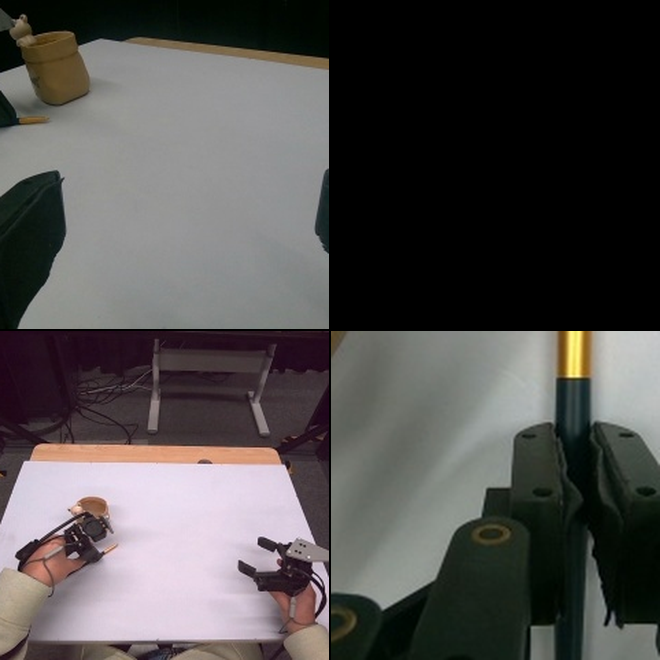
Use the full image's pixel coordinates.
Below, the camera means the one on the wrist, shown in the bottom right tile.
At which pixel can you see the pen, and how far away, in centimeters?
(573, 345), 9.6 centimeters

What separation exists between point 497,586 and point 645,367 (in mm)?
64

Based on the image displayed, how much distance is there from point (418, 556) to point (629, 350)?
0.068 meters

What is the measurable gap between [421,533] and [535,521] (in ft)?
0.148

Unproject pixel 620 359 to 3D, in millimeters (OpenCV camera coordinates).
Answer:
(28, -30, 99)

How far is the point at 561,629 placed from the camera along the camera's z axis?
0.336ft

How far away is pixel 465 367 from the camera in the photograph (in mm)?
104

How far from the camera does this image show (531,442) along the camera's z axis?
92 millimetres

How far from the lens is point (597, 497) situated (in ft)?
0.275

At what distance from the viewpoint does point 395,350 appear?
0.105 meters

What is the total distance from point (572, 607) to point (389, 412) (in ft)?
0.197

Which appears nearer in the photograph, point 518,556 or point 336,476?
point 518,556

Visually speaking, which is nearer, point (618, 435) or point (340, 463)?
point (618, 435)

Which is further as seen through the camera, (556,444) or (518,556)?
(556,444)

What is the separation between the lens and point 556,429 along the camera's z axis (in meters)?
0.098

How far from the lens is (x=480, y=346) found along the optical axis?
10.2 centimetres

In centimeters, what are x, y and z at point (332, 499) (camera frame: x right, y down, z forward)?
(-3.8, 0.1, 11.3)

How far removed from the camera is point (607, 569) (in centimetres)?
8.0
